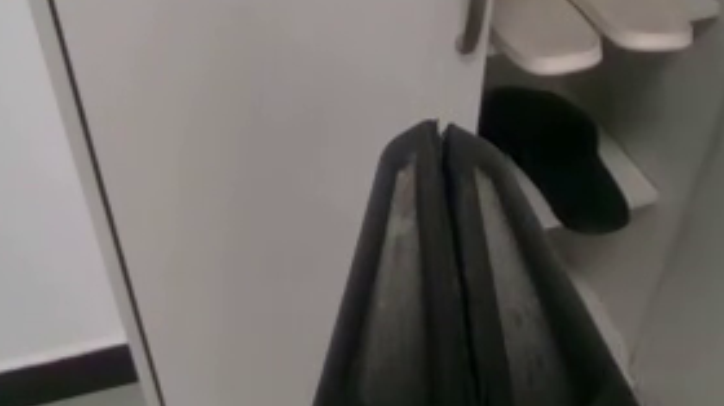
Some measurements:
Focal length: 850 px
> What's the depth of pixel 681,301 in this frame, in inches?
29.0 inches
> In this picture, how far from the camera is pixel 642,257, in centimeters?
77.5 centimeters
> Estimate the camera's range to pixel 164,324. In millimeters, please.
527 millimeters
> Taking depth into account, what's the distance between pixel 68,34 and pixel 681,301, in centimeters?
56.7 centimeters
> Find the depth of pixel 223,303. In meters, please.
0.532 meters
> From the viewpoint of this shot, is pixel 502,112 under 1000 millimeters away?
Yes
